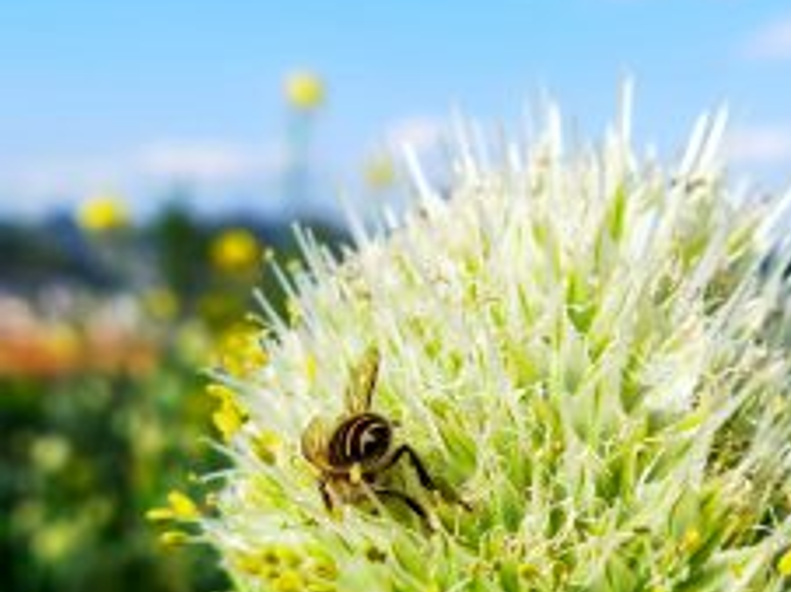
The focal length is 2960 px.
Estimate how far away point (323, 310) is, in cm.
25.2
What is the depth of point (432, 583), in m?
0.233
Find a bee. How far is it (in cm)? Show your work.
Position in the image: (362, 450)
Edge pixels: (351, 369), (425, 520)
Span in pixels = √((425 - 351)² + (520 - 369)²) = 168 px
Real span ≈ 1.3 cm
Depth = focal length · real span / span in pixels = 2960 · 1.3 / 168 = 22.9 cm
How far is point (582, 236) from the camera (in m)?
0.245
